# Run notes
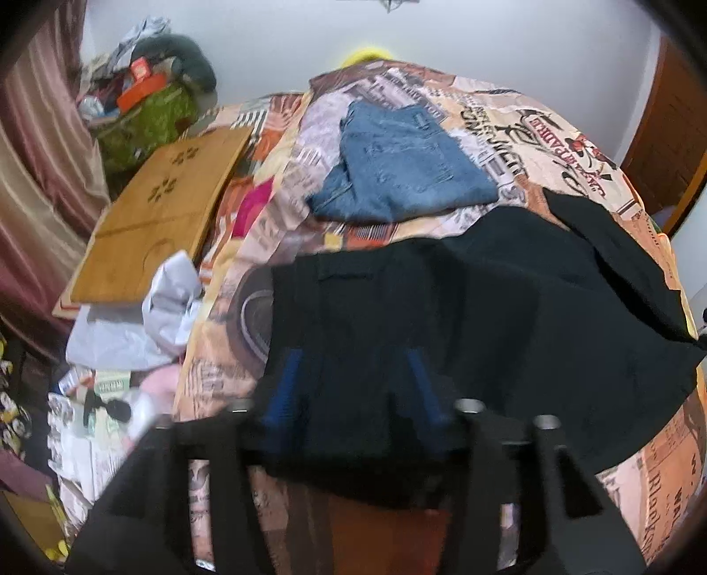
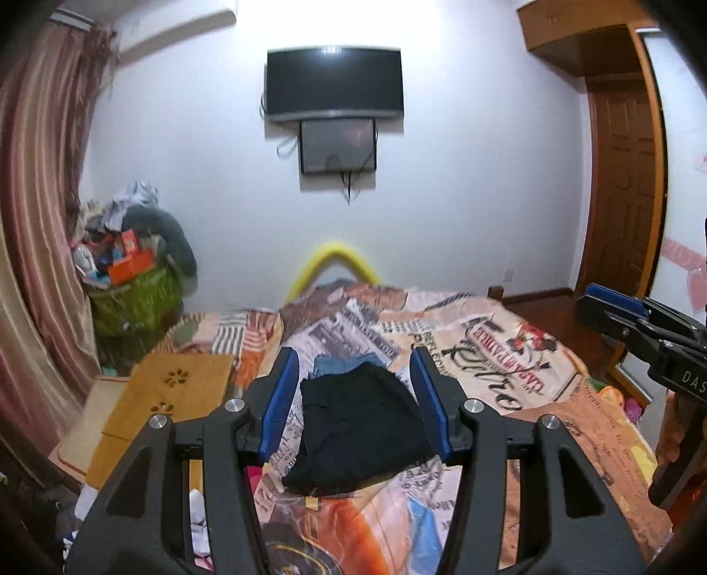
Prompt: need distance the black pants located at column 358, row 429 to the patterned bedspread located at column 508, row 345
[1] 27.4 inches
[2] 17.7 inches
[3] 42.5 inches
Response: 2

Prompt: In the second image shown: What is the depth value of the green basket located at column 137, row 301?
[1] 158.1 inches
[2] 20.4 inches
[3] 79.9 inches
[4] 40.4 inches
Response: 4

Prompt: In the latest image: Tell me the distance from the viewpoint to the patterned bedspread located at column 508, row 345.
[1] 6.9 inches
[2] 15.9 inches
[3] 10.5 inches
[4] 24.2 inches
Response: 4

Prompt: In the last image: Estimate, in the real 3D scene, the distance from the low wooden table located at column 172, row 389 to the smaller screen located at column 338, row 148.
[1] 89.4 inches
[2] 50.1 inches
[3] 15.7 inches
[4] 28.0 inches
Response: 2

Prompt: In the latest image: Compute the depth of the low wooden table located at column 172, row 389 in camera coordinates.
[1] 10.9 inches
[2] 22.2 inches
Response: 2

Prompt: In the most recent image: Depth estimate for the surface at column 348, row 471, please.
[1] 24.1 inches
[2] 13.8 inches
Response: 2

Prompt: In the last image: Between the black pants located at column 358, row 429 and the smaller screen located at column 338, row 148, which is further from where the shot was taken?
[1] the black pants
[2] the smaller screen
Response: 2

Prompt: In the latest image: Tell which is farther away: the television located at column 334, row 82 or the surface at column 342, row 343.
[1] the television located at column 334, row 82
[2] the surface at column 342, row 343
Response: 1

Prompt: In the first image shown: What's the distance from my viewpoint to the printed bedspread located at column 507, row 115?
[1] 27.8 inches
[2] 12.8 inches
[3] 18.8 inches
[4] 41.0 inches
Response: 3

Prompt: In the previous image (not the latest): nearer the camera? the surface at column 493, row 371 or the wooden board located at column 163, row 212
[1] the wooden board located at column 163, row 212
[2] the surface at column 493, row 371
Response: 2

